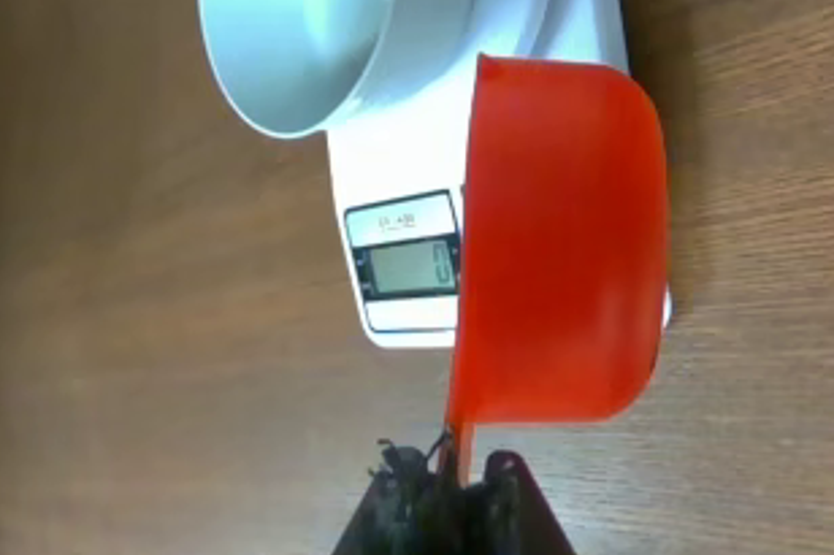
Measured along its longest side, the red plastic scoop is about 0.042 m.
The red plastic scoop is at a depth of 0.098 m.
